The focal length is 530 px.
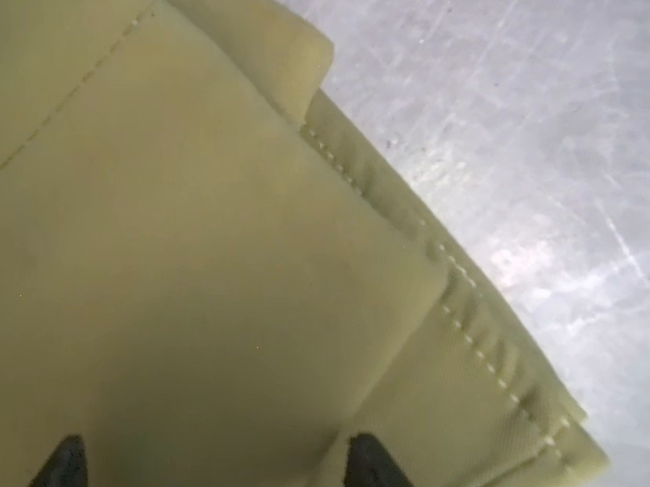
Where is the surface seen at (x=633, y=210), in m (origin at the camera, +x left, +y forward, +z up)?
(-0.067, 0.135, 0.008)

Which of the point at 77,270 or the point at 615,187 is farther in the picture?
the point at 615,187

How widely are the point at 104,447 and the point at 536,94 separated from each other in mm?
117

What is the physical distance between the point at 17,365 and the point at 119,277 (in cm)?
2.7

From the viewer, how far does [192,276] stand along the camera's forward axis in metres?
0.103

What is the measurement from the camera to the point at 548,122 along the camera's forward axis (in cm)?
12.9

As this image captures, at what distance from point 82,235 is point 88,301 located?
0.041 feet

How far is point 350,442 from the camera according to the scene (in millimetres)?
104

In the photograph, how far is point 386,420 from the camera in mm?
112

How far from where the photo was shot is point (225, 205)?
0.102 metres

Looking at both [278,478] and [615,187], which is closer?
[278,478]

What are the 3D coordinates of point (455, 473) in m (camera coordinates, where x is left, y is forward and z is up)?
(-0.023, 0.115, -0.040)

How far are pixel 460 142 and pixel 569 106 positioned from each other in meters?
0.025

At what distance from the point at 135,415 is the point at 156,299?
2.2 cm

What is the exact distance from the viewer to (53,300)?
100 mm

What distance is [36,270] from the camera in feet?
0.323

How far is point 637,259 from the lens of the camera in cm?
13.7

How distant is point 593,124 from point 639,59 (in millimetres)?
17

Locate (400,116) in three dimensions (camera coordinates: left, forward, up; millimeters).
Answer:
(-16, 124, 28)

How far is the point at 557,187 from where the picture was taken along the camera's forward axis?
13.2cm
